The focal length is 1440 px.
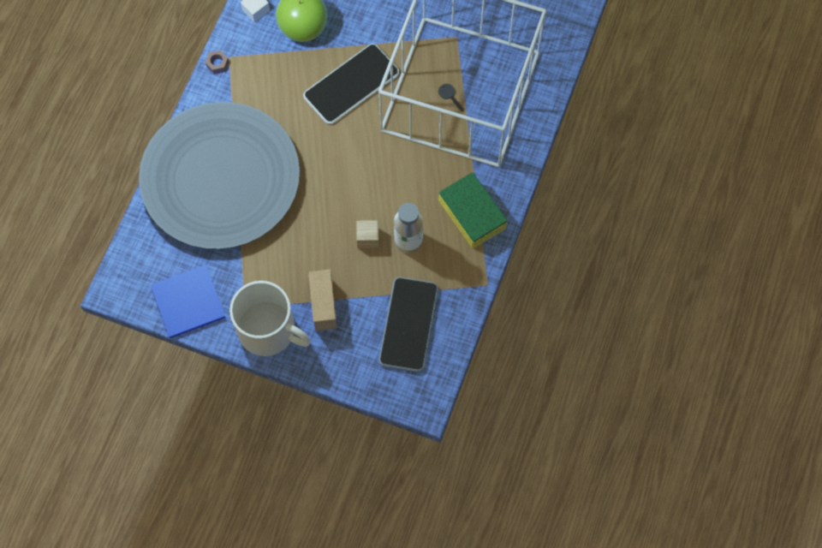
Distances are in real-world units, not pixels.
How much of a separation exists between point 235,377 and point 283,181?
68.8cm

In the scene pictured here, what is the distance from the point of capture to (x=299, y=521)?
2718 millimetres

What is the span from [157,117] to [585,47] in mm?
1057

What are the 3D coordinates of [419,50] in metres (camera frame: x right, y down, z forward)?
(0.015, -0.362, 2.333)

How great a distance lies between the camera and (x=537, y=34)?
2.188 meters

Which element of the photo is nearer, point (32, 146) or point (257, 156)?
point (257, 156)

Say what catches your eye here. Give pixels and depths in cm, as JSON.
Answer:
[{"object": "bottle", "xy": [408, 229], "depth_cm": 212.7}, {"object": "phone", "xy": [349, 84], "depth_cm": 230.3}]

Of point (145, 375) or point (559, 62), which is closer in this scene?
point (559, 62)

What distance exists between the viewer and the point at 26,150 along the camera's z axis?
2984 mm

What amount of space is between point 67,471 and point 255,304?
0.784 m

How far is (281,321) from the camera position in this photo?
2.170m

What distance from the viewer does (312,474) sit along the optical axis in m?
2.748

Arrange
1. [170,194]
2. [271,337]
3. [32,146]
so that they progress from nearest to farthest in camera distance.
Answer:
1. [271,337]
2. [170,194]
3. [32,146]

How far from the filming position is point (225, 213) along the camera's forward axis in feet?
7.319

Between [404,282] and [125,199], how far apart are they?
0.967 metres

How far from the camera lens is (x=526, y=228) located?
292.2 centimetres

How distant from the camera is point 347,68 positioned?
7.589 ft

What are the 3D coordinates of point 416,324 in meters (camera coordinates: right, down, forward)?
(0.008, 0.077, 2.164)
